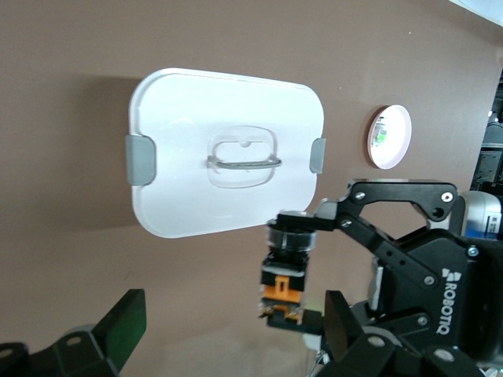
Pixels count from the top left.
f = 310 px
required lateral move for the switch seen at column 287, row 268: Right
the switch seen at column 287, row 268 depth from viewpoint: 20.5 cm
